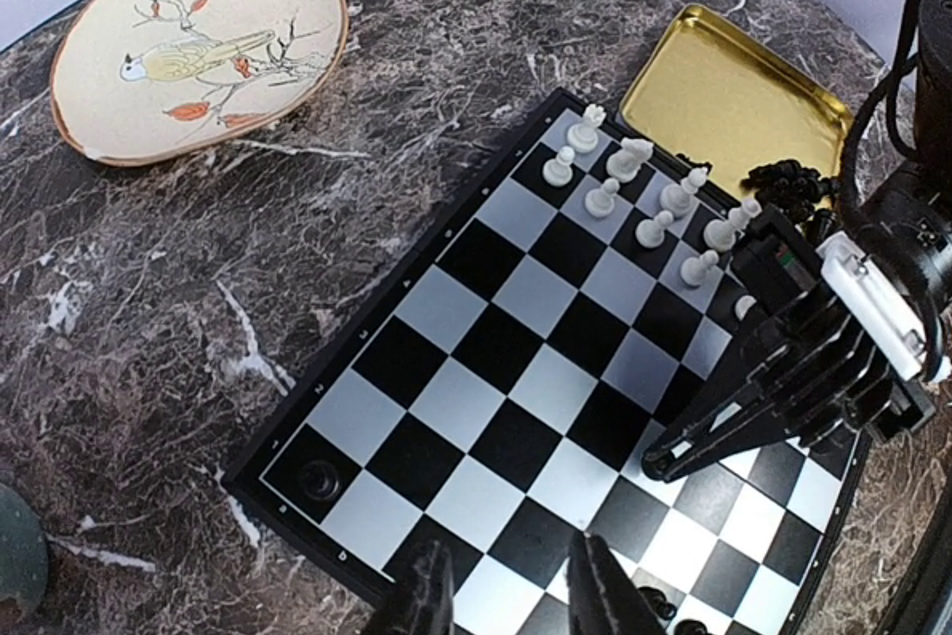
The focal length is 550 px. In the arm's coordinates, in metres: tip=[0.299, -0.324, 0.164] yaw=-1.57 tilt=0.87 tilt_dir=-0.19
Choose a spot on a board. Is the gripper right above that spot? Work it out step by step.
Board: at (485, 408)
Where the gripper would land: (436, 531)
Gap right in the image ≈ 0.019 m
Gap up in the image ≈ 0.054 m
Image right, in the arm's axes = (cos(yaw), sin(yaw)) = (cos(-1.57), sin(-1.57)) = (0.001, -1.000)
Image up, in the arm's axes = (-sin(yaw), cos(yaw)) = (1.000, 0.001)
Move = gap right * image right + gap up * image up = 0.019 * (0.001, -1.000) + 0.054 * (1.000, 0.001) = (0.054, -0.019) m
Target = tip + move = (0.299, -0.324) + (0.054, -0.019) = (0.353, -0.343) m
Distance to move = sqrt(0.054^2 + (-0.019)^2) = 0.057 m
Lined up (within 0.02 m)? 0.057 >= 0.02, so no
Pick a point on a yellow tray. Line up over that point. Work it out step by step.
Yellow tray: at (716, 99)
Where the gripper would land: (436, 531)
Gap right in the image ≈ 0.191 m
Gap up in the image ≈ 0.274 m
Image right, in the arm's axes = (cos(yaw), sin(yaw)) = (cos(-1.57), sin(-1.57)) = (0.001, -1.000)
Image up, in the arm's axes = (-sin(yaw), cos(yaw)) = (1.000, 0.001)
Move = gap right * image right + gap up * image up = 0.191 * (0.001, -1.000) + 0.274 * (1.000, 0.001) = (0.274, -0.191) m
Target = tip + move = (0.299, -0.324) + (0.274, -0.191) = (0.573, -0.515) m
Distance to move = sqrt(0.274^2 + (-0.191)^2) = 0.334 m
Already lined up (within 0.02 m)? 0.334 >= 0.02, so no
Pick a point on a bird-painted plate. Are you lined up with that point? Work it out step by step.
Bird-painted plate: at (215, 37)
Where the gripper would land: (436, 531)
Gap right in the image ≈ -0.156 m
Gap up in the image ≈ 0.274 m
Image right, in the arm's axes = (cos(yaw), sin(yaw)) = (cos(-1.57), sin(-1.57)) = (0.001, -1.000)
Image up, in the arm's axes = (-sin(yaw), cos(yaw)) = (1.000, 0.001)
Move = gap right * image right + gap up * image up = -0.156 * (0.001, -1.000) + 0.274 * (1.000, 0.001) = (0.274, 0.156) m
Target = tip + move = (0.299, -0.324) + (0.274, 0.156) = (0.573, -0.168) m
Distance to move = sqrt(0.274^2 + 0.156^2) = 0.315 m
Lined up (within 0.02 m)? 0.315 >= 0.02, so no
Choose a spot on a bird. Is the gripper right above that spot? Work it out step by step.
Bird: at (172, 61)
Where the gripper would land: (436, 531)
Gap right in the image ≈ -0.180 m
Gap up in the image ≈ 0.252 m
Image right, in the arm's axes = (cos(yaw), sin(yaw)) = (cos(-1.57), sin(-1.57)) = (0.001, -1.000)
Image up, in the arm's axes = (-sin(yaw), cos(yaw)) = (1.000, 0.001)
Move = gap right * image right + gap up * image up = -0.180 * (0.001, -1.000) + 0.252 * (1.000, 0.001) = (0.252, 0.180) m
Target = tip + move = (0.299, -0.324) + (0.252, 0.180) = (0.551, -0.144) m
Distance to move = sqrt(0.252^2 + 0.180^2) = 0.310 m
Lined up (within 0.02 m)? 0.310 >= 0.02, so no
